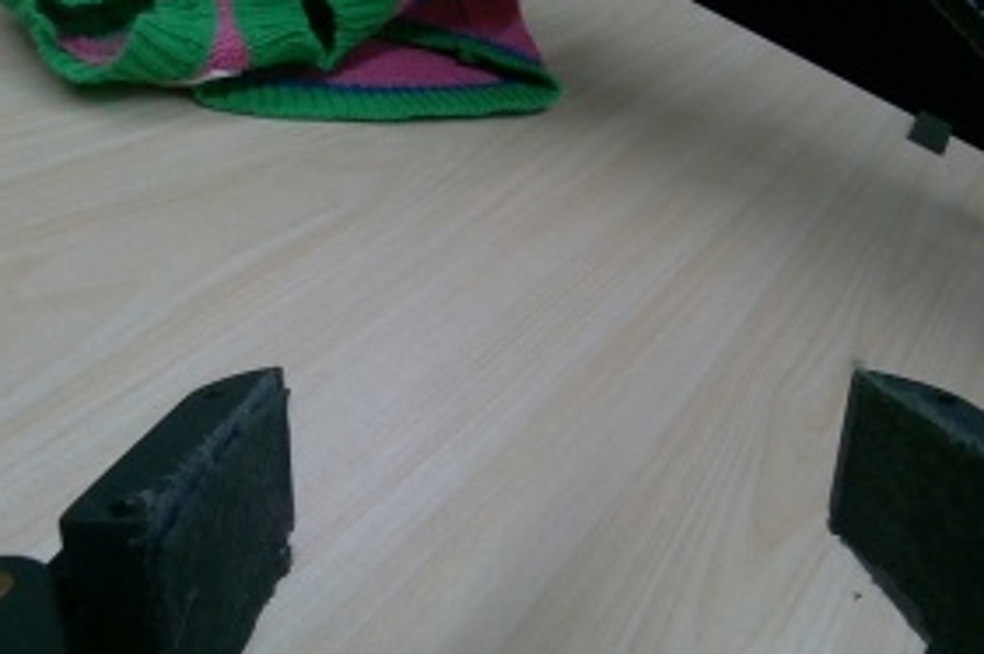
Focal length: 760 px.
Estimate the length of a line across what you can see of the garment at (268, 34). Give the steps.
Physical size: about 20.2 cm
Edges: (26, 34), (530, 34)
Size in the image = 530 - 26 = 504 px
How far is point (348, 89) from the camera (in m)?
0.288
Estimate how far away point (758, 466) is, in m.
0.213
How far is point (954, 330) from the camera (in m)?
0.291
